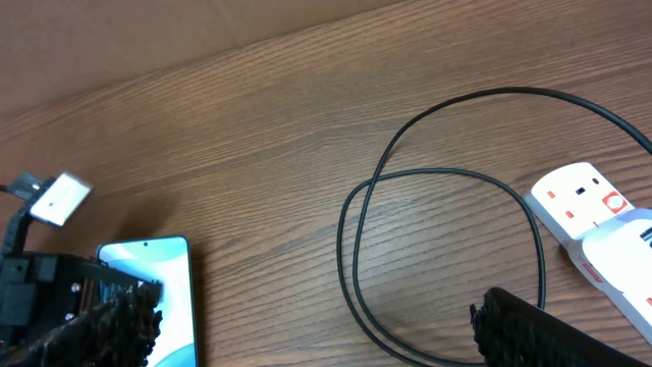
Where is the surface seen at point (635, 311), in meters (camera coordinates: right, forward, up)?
(0.256, 0.269, -0.106)

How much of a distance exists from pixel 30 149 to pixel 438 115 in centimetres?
54.0

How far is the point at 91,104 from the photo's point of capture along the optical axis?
0.457 metres

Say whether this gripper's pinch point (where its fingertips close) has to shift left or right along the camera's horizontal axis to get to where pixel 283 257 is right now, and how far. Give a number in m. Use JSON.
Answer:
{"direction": "left", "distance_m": 0.041}

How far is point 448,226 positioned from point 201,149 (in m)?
0.298

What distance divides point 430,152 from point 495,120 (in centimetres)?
7.9

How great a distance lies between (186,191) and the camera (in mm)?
391

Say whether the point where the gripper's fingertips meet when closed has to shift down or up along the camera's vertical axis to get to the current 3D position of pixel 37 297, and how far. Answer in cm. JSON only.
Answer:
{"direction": "down", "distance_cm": 4.3}

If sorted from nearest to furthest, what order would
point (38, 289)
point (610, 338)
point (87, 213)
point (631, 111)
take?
point (38, 289)
point (610, 338)
point (631, 111)
point (87, 213)

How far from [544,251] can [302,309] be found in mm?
240

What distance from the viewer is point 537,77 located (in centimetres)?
36.4

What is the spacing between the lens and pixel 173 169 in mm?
403

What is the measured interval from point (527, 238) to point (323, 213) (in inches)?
7.94

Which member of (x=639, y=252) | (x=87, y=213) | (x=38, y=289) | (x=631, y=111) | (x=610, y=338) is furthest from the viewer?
(x=87, y=213)

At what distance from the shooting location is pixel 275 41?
17.24 inches

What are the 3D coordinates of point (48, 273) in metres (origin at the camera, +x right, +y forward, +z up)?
(-0.190, 0.226, -0.063)

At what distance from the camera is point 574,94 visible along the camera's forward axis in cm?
35.2

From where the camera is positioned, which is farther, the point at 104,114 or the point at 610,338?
the point at 104,114

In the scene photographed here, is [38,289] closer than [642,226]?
Yes

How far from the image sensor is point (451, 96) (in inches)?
14.72

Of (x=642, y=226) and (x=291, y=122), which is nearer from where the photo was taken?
(x=642, y=226)

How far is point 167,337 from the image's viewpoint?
29.4 centimetres

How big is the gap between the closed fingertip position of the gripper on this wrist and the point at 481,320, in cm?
4.7

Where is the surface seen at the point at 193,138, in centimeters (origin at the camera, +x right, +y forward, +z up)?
(-16.3, 41.3, 5.5)

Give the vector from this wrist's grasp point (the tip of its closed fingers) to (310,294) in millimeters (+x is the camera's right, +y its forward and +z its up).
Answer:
(-13, 239, -78)

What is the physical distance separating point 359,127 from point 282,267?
0.176 m

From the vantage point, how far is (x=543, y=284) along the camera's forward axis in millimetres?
300
